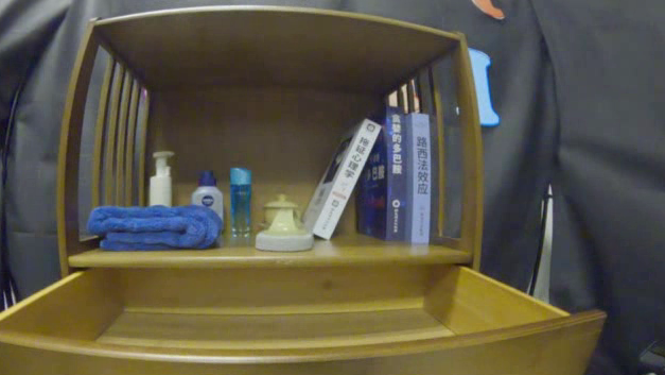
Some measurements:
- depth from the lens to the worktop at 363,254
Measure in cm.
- Somewhere near 42 cm.
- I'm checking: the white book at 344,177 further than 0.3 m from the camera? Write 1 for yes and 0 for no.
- 1
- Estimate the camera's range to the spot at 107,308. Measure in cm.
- Approximately 38 cm.
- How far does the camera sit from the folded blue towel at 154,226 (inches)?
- Its depth is about 16 in.
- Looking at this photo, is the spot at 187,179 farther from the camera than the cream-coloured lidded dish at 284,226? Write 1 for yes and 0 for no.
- 1
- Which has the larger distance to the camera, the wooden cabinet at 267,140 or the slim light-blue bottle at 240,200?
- The wooden cabinet is deeper.
